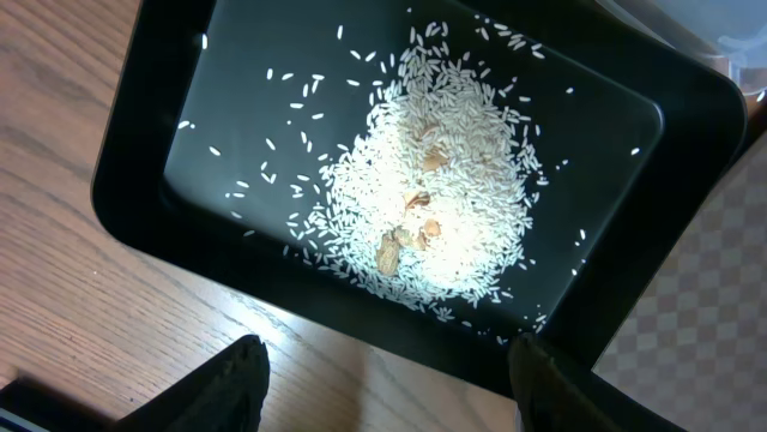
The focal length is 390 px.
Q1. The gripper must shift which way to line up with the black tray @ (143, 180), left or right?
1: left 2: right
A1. 1

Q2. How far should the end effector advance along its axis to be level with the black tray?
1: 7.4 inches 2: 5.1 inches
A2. 2

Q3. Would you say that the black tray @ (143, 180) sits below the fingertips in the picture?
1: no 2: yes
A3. 1

